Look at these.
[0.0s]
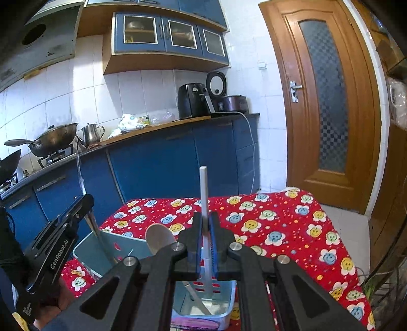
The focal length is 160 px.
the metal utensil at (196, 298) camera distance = 142 millimeters
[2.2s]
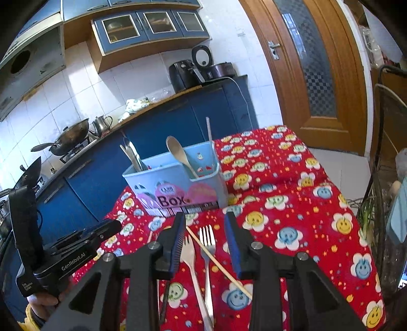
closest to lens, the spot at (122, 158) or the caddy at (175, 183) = The caddy at (175, 183)
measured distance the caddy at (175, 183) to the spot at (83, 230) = 174 millimeters
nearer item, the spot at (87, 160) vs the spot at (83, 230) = The spot at (83, 230)
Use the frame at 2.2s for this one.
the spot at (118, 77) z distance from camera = 972 millimeters
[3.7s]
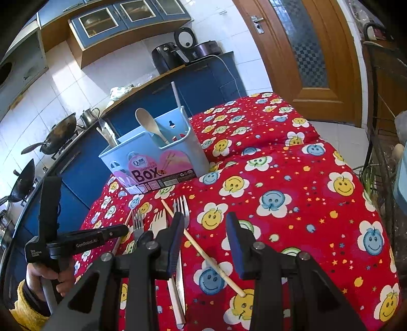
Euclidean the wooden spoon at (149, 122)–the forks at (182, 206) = 159 millimeters
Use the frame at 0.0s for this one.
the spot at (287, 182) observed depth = 1307 millimeters
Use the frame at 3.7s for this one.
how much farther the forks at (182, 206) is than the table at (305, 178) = 58 millimeters
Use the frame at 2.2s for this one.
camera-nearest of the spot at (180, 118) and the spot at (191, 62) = The spot at (180, 118)
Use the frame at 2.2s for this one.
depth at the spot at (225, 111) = 1167 millimeters
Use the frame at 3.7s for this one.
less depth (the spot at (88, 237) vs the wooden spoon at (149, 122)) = The spot at (88, 237)
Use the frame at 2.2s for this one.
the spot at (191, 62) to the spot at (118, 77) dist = 632 millimeters
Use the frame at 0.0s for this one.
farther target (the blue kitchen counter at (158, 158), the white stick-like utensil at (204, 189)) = The blue kitchen counter
